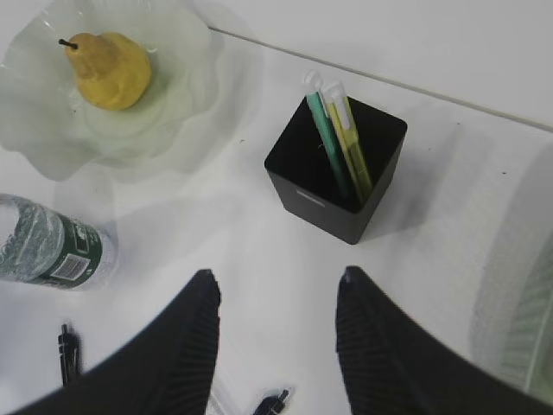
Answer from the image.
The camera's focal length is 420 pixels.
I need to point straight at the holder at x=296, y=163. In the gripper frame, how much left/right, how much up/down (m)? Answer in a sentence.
Aligning the claw with the holder at x=296, y=163 in gripper coordinates takes 0.021 metres to the right and 0.043 metres down.
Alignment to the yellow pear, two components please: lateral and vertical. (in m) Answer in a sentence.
You point straight at the yellow pear after moving 0.143 metres to the left and 0.013 metres up.
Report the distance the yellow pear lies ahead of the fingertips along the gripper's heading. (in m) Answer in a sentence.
The approach-axis offset between the TCP and the yellow pear is 0.311 metres.
